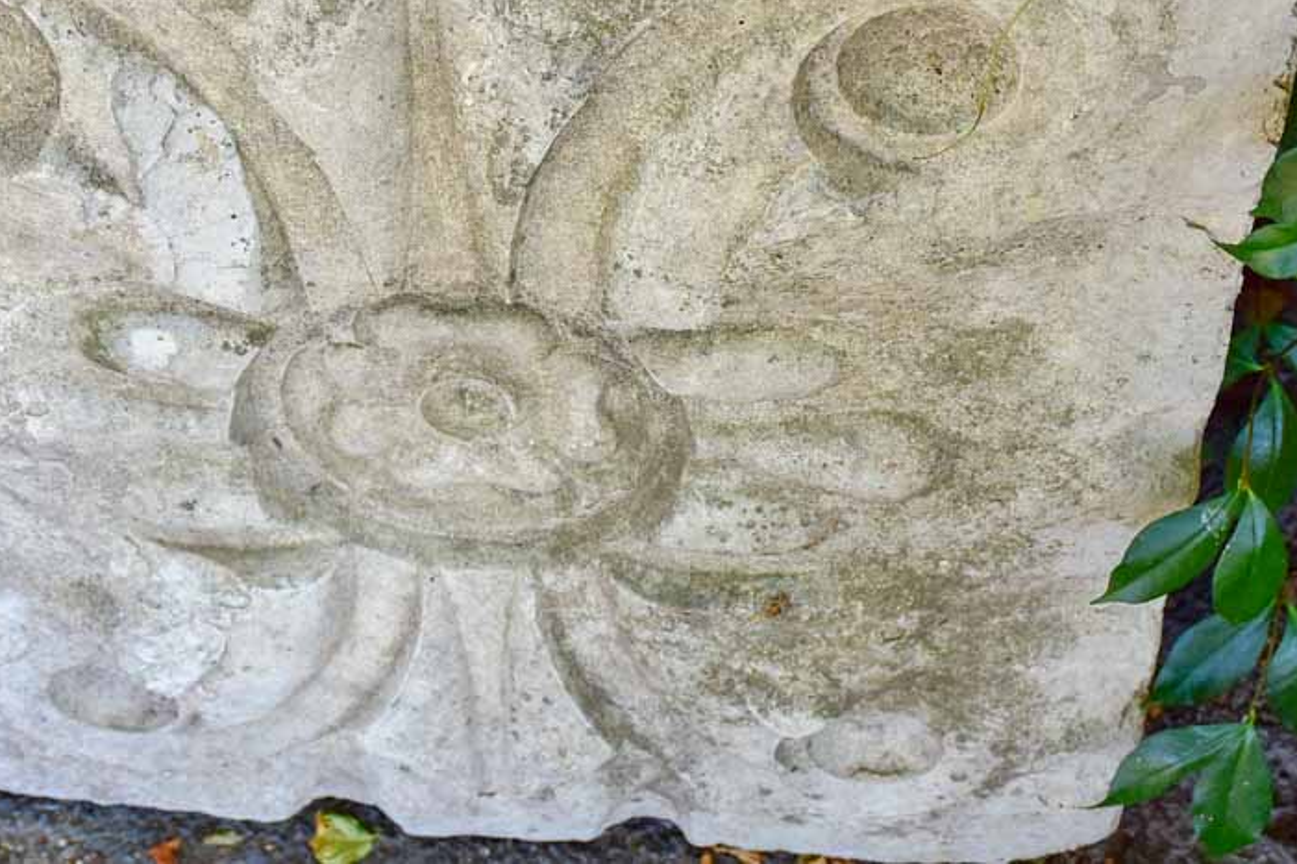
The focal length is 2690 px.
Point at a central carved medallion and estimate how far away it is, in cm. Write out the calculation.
Location: (459, 430)
Opposite edges: (235, 411), (685, 448)
Size in the image = √((685 - 235)² + (448 - 411)²) = 452 px
Actual size ≈ 16.1 cm
Depth = focal length · actual size / size in the image = 2690 · 16.1 / 452 = 95.8 cm
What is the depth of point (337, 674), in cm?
104.1
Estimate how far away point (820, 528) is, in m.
0.966
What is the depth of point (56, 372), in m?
0.962
